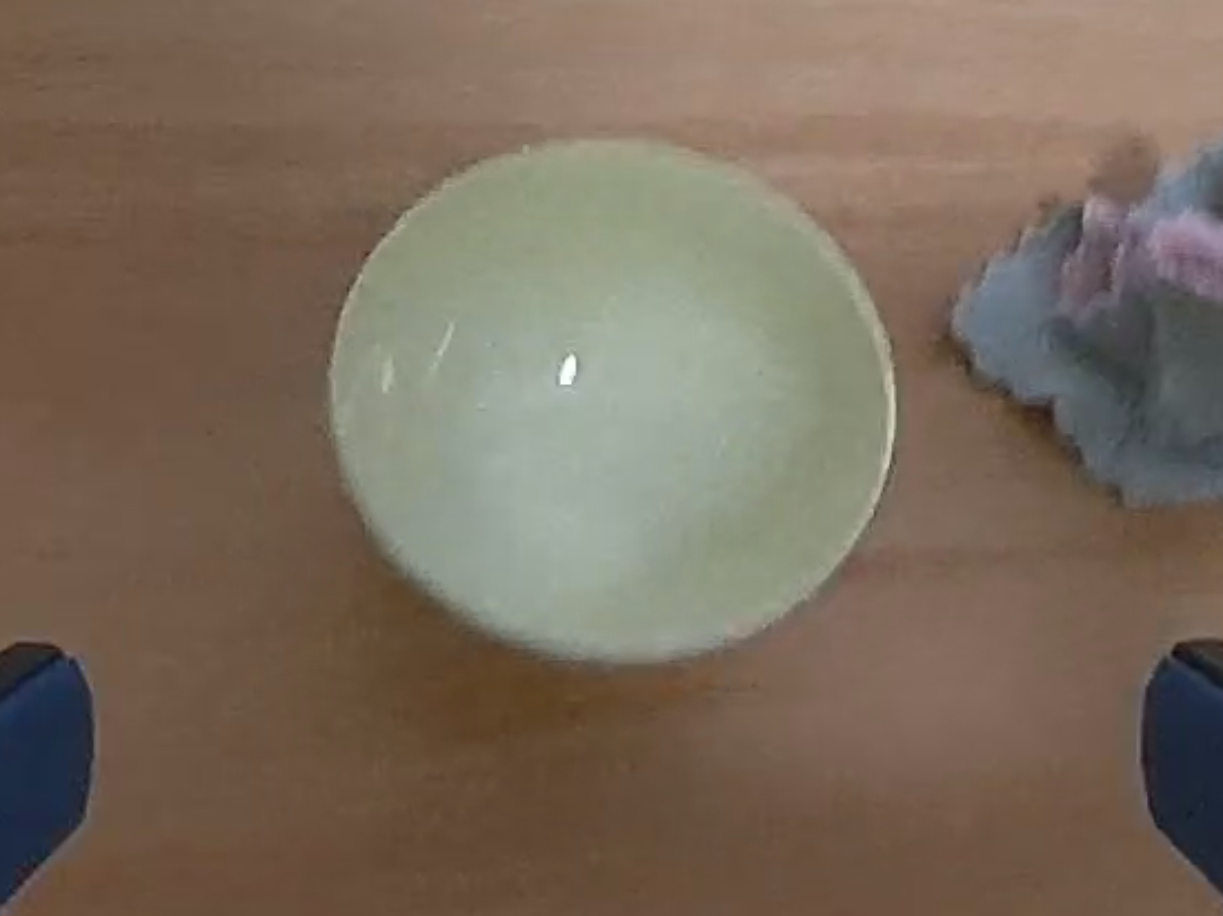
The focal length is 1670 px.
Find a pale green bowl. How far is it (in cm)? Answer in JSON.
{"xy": [614, 381], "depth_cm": 37.0}
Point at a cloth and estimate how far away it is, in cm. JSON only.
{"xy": [1195, 341], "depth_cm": 39.1}
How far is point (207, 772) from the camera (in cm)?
34.5
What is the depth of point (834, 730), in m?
0.368
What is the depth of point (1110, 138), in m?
0.466
